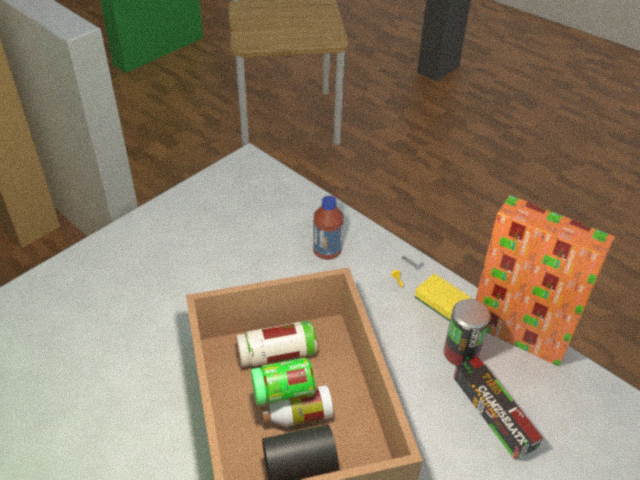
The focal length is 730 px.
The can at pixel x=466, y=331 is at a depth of 4 ft.
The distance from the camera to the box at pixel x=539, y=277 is 4 ft.
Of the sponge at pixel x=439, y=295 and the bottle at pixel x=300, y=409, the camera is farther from the sponge.
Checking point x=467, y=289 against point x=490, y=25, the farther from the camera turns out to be point x=490, y=25.
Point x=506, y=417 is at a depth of 4 ft.
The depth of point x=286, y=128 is 10 ft.
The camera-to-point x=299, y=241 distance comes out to 5 ft.
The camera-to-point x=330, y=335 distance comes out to 5 ft.
